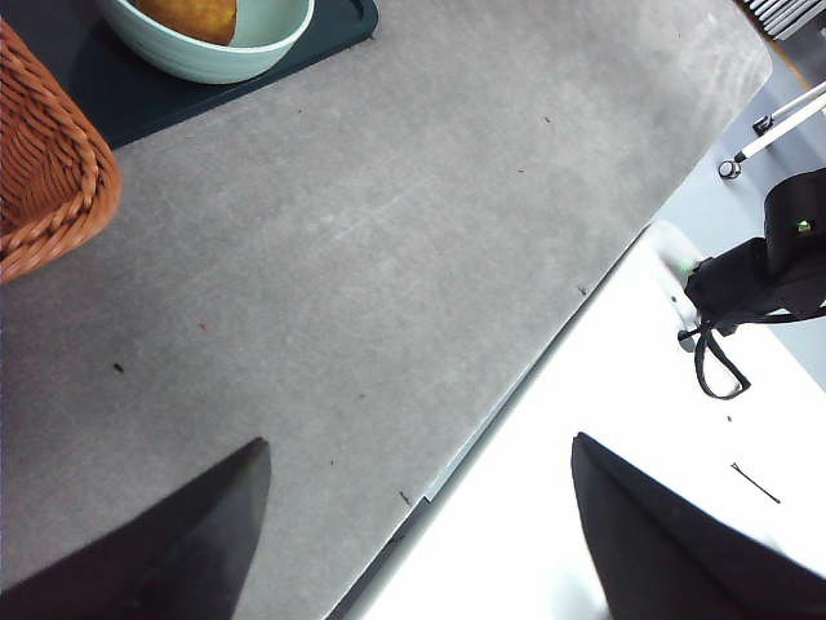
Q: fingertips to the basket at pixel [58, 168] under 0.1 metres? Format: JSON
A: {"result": false}
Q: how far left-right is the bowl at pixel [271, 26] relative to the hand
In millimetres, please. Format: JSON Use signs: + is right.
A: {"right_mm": -93}
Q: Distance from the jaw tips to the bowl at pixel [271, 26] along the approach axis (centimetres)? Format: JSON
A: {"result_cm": 29.1}
